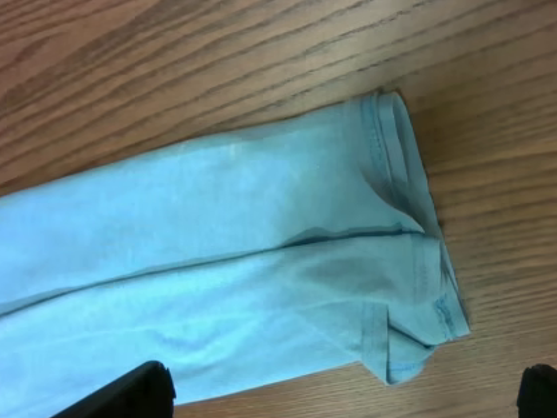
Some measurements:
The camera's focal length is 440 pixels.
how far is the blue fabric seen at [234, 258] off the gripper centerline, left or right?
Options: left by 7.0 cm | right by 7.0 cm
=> left by 7.0 cm
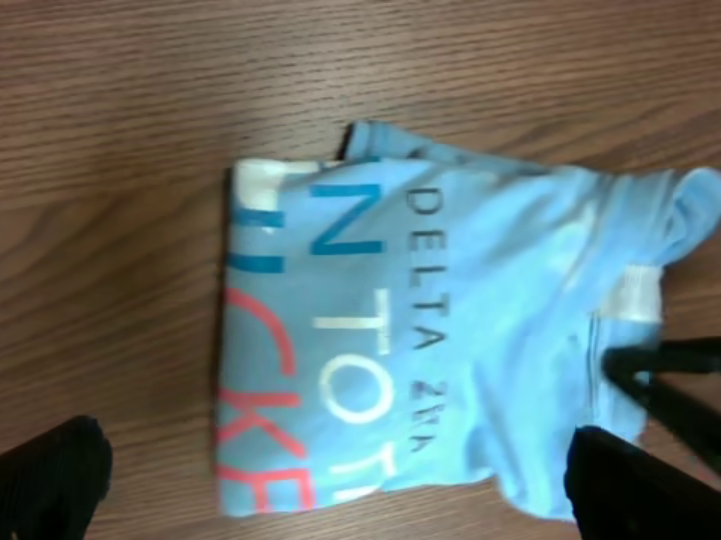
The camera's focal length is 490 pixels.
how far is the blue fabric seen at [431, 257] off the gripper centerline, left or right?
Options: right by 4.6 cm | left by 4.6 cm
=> right by 4.6 cm
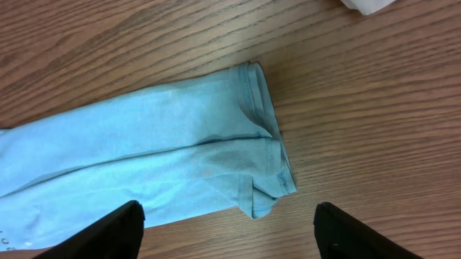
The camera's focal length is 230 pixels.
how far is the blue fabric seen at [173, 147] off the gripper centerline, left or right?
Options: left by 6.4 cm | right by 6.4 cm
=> left by 6.4 cm
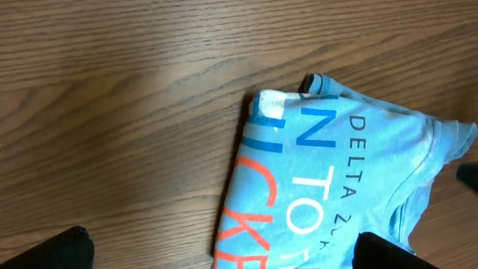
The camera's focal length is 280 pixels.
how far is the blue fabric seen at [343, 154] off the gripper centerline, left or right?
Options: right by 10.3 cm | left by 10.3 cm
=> right by 10.3 cm
